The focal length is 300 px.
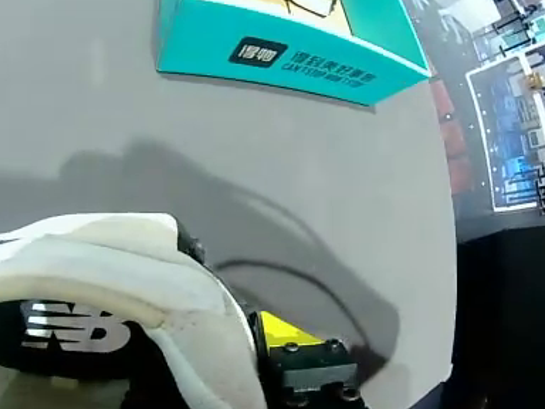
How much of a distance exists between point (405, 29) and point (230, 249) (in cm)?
43.9

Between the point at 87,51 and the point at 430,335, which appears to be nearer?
the point at 87,51

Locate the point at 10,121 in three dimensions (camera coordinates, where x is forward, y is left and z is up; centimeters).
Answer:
(23.6, 29.4, 9.8)

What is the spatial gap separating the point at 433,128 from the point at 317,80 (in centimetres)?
38.5

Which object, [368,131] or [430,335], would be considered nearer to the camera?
[368,131]

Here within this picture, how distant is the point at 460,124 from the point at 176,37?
3.083 meters

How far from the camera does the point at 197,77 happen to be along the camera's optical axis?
356 mm

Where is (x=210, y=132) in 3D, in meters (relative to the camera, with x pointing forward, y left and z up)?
(0.355, 0.074, 0.088)

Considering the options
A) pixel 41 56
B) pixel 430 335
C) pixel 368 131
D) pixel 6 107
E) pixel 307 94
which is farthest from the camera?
pixel 430 335

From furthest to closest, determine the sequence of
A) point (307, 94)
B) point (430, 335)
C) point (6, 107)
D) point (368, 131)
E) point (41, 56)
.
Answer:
point (430, 335) > point (368, 131) > point (307, 94) > point (41, 56) > point (6, 107)

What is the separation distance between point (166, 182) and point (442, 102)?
2820mm

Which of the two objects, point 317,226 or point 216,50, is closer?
point 216,50

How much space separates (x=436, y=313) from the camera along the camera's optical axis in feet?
1.812

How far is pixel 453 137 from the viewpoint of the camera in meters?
2.388

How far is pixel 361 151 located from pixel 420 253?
0.780ft

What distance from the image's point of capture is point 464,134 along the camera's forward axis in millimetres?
2545

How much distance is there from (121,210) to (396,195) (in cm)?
44.2

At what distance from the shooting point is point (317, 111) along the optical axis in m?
0.442

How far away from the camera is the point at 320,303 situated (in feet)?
1.320

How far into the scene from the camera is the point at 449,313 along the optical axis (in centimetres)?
58.2

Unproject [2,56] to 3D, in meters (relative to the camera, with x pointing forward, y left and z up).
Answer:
(0.228, 0.334, 0.194)

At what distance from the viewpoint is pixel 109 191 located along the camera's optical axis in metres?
0.291

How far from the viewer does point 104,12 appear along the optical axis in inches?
11.84
